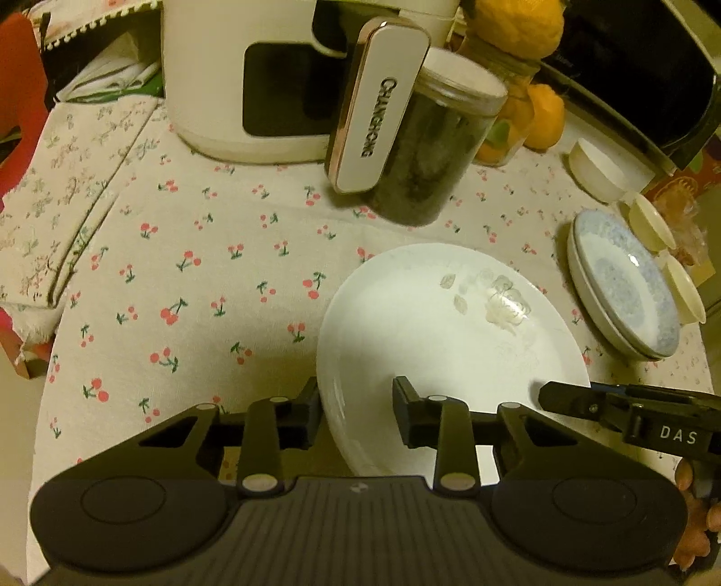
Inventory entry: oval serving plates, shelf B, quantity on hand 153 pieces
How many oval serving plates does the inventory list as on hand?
The inventory lists 153 pieces on hand.
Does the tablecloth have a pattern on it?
Yes, it is printed with little red cherries and green leaves.
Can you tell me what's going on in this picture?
A black gripper is positioned over a large white plate on a cloth-covered table, with a white appliance, a jar, orange fruit and other dishes around it.
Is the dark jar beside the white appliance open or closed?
The jar is closed with a pale lid.
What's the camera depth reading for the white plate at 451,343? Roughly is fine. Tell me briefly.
18 cm, roughly.
